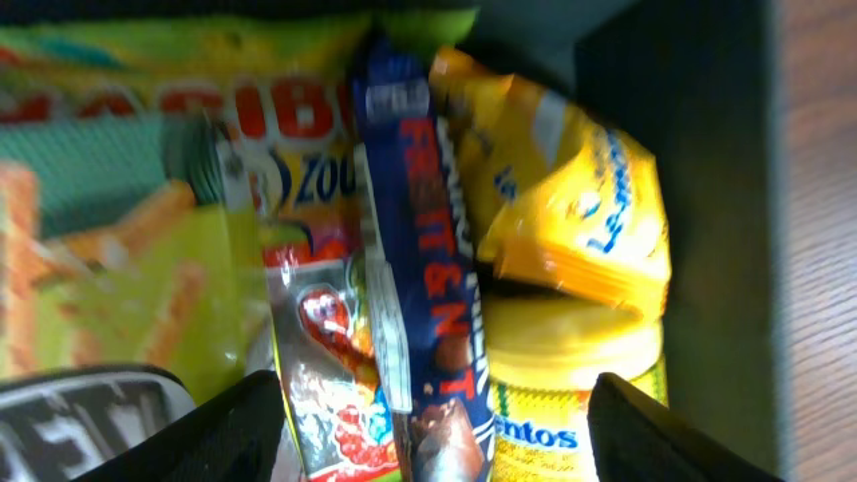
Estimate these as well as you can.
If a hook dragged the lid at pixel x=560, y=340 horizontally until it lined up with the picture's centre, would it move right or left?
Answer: left
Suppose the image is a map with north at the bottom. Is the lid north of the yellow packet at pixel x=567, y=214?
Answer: yes
